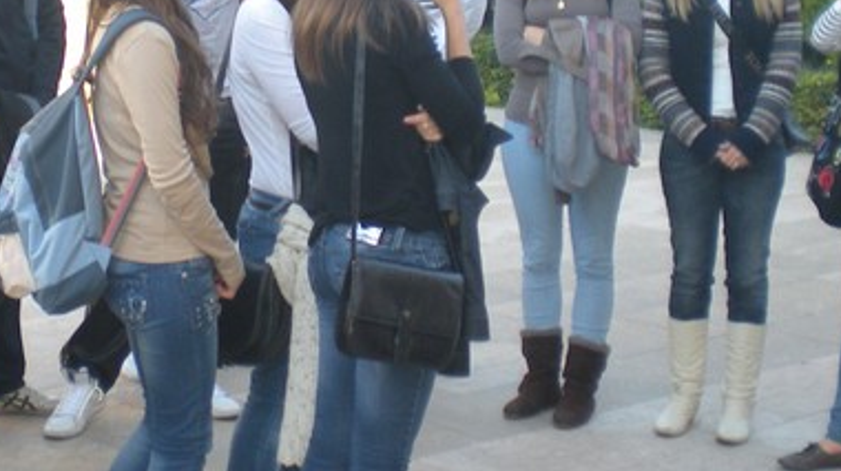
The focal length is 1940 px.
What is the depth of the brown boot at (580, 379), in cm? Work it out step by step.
Opposite edges: (588, 343), (569, 430)
Physical size parallel to the image plane ≈ 26.2 cm
Size in pixels = √((588 - 569)² + (430 - 343)²) = 89 px
Distance from the camera = focal length · physical size / size in pixels = 1940 · 26.2 / 89 = 571.1 cm
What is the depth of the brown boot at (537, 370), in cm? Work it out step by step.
Opposite edges: (548, 331), (527, 419)
Physical size parallel to the image plane ≈ 26.9 cm
Size in pixels = √((548 - 527)² + (419 - 331)²) = 90 px
Distance from the camera = focal length · physical size / size in pixels = 1940 · 26.9 / 90 = 579.8 cm
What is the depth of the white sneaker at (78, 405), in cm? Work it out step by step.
Opposite edges: (87, 373), (55, 441)
Physical size parallel to the image plane ≈ 21.6 cm
Size in pixels = √((87 - 55)² + (441 - 373)²) = 75 px
Distance from the camera = focal length · physical size / size in pixels = 1940 · 21.6 / 75 = 558.7 cm
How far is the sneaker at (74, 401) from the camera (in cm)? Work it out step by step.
Opposite edges: (87, 373), (55, 441)
Physical size parallel to the image plane ≈ 21.6 cm
Size in pixels = √((87 - 55)² + (441 - 373)²) = 75 px
Distance from the camera = focal length · physical size / size in pixels = 1940 · 21.6 / 75 = 558.7 cm
